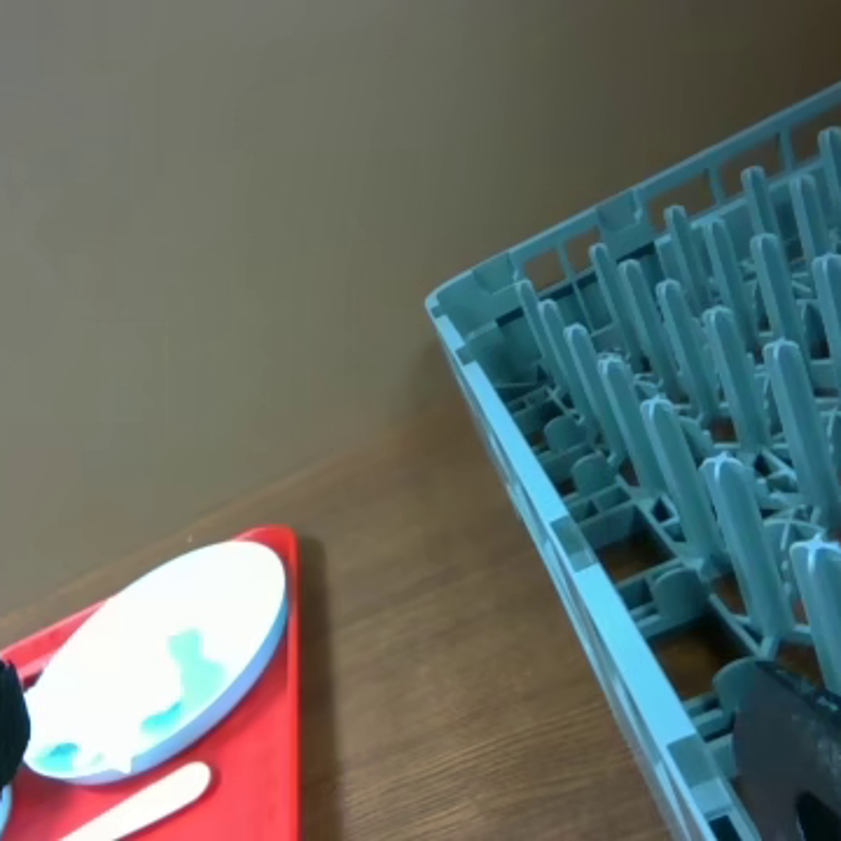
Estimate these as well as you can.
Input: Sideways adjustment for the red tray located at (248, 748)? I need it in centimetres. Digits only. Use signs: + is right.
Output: -6.4
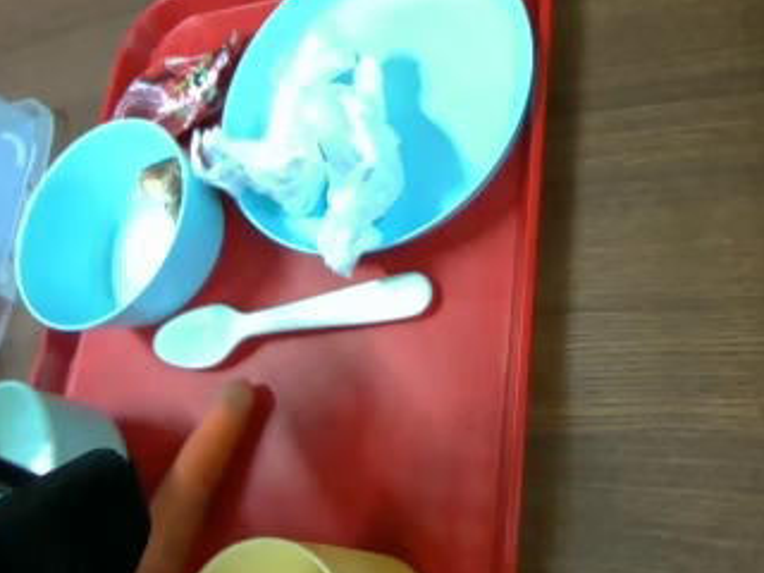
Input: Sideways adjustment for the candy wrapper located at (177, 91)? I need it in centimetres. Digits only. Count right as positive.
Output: -20.1
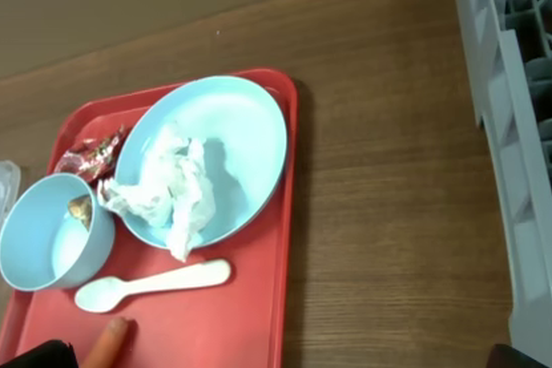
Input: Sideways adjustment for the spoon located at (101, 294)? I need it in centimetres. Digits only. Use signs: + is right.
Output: -16.5
